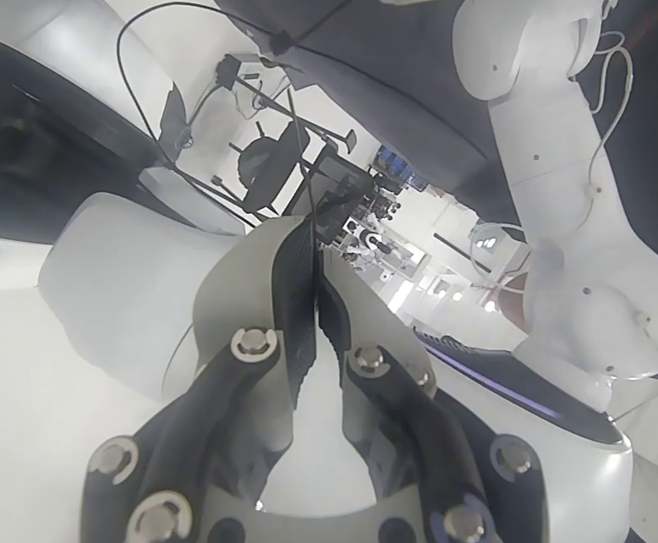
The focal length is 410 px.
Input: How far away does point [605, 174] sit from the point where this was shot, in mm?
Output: 378 millimeters, roughly.
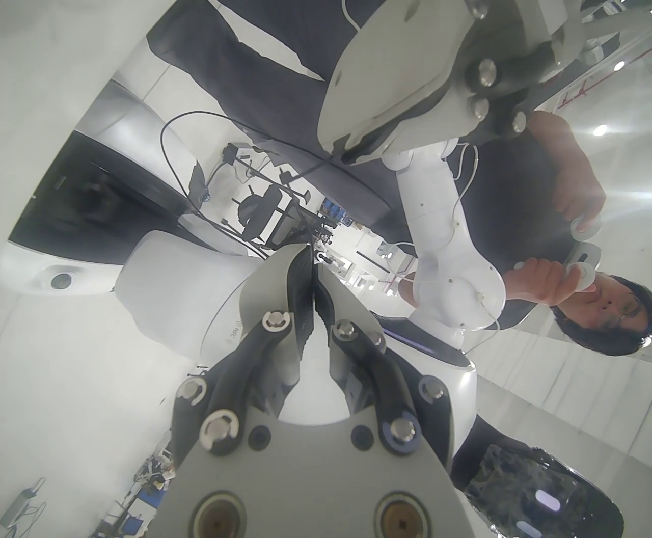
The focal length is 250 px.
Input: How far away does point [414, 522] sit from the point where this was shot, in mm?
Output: 45 millimeters, roughly.
